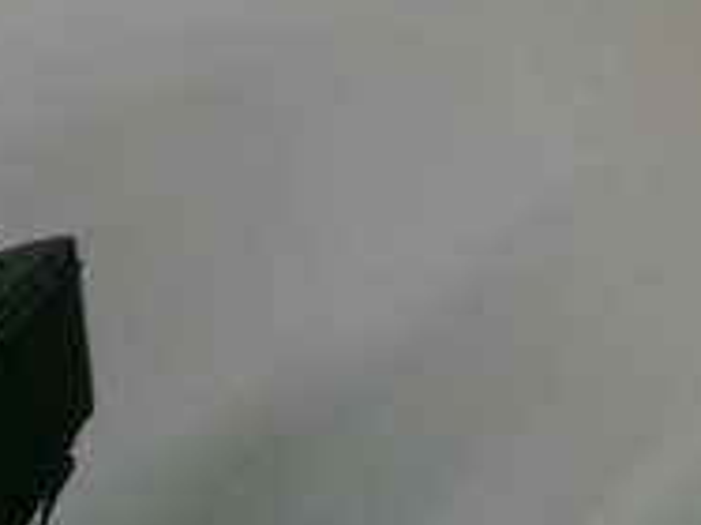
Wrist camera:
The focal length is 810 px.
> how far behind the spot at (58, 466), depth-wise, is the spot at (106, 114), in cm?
7.6
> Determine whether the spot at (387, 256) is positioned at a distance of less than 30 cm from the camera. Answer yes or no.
yes
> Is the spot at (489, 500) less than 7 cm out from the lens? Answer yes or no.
no
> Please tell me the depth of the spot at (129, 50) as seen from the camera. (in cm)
17.3
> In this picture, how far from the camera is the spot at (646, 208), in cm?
16.4
